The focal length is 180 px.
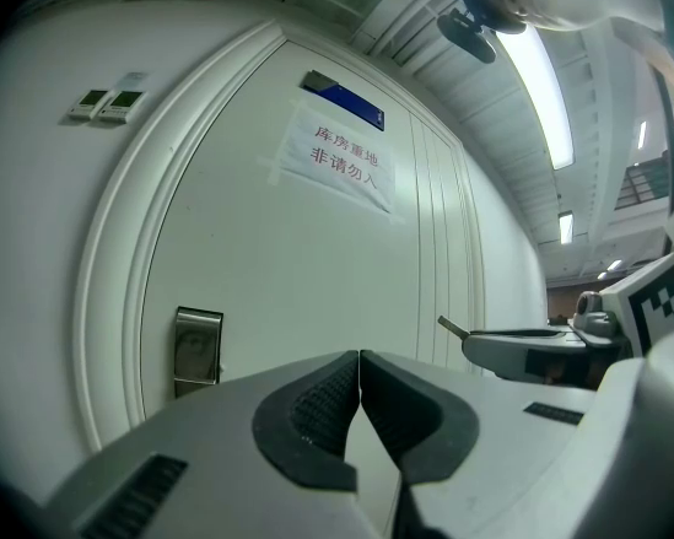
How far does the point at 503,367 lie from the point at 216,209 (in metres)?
0.418

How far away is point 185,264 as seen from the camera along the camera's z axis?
0.247 m

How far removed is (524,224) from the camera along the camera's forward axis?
175.1cm

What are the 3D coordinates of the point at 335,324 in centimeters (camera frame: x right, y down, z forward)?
(-0.3, 10.6, 34.7)

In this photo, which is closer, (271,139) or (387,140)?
(271,139)

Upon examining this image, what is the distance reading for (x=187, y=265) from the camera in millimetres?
247

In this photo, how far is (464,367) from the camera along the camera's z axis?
53.8 centimetres

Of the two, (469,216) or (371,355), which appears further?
(469,216)

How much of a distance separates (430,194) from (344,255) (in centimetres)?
42.8

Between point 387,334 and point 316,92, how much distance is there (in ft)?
2.190

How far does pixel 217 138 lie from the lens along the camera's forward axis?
0.280 m

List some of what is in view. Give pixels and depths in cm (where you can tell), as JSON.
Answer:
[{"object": "key", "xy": [451, 324]}, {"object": "lock plate", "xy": [198, 349], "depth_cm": 23.2}]

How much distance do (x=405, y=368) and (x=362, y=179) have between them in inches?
17.41

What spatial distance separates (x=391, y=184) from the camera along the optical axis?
472mm

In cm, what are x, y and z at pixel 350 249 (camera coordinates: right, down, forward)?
(2.8, -4.1, 38.4)

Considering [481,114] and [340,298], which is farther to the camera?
[481,114]

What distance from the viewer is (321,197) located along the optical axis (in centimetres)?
36.7

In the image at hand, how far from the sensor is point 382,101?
0.533 m
